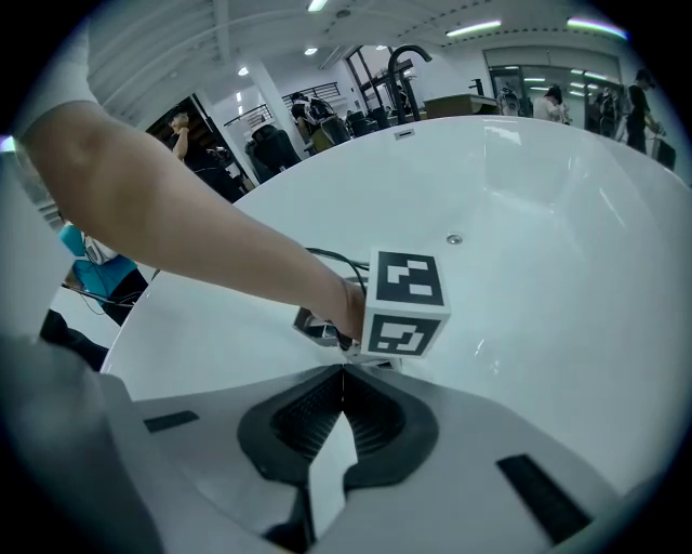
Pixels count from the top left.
Input: Depth-wise, which is further back, point (484, 224) or point (476, 328)?
Output: point (484, 224)
Input: how far away is point (386, 277) from the camera in this shot
Give it in meters.
Output: 0.120 meters
Input: Is point (279, 143) more distant from the camera than 0.72 meters? (Y/N)
Output: Y
